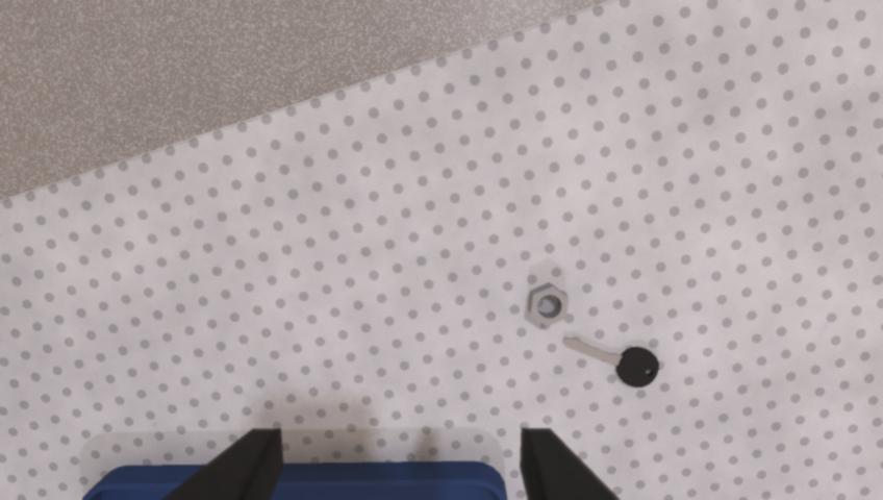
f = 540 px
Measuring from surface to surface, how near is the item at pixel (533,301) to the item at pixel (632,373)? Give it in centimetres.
About 1.3 cm.
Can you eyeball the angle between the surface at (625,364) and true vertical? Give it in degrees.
About 89°.
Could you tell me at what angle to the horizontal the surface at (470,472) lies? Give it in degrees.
About 90°.
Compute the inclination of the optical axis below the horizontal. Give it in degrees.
About 80°.
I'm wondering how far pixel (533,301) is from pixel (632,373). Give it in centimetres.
About 7.2 cm.
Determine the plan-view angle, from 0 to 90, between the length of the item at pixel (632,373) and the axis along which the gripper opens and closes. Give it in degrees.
About 31°.
